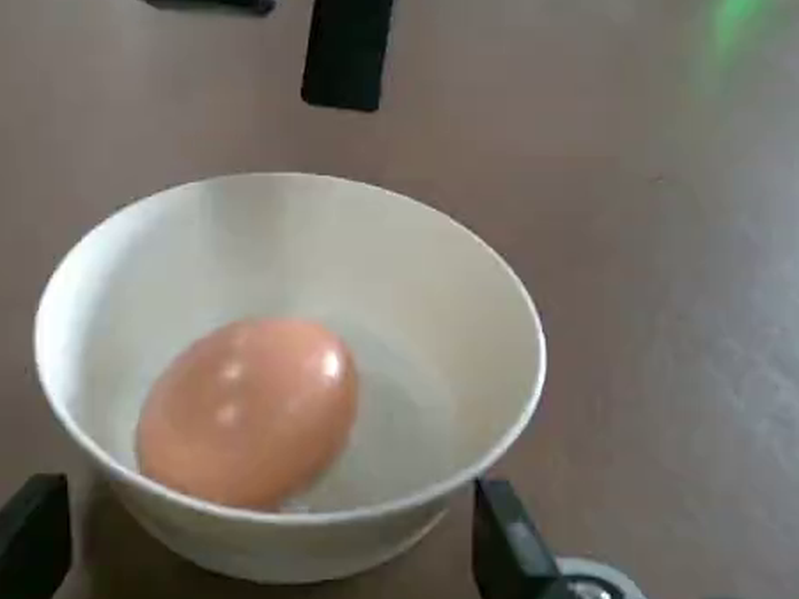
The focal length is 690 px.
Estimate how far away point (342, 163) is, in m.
0.317
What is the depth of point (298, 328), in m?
0.184
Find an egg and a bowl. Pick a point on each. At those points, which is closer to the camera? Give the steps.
Egg: pixel (250, 412), depth: about 16.2 cm
Bowl: pixel (424, 342), depth: about 20.3 cm
Depths: 16.2 < 20.3
Answer: egg
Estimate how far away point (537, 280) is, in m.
0.258
